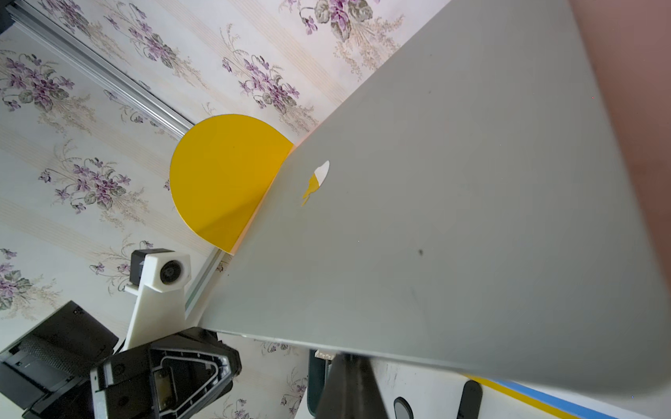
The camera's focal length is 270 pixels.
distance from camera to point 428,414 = 45.0 cm.
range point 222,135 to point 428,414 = 55.3 cm.
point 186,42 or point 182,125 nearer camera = Point 186,42.
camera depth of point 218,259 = 69.3 cm.
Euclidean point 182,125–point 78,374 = 57.9 cm.
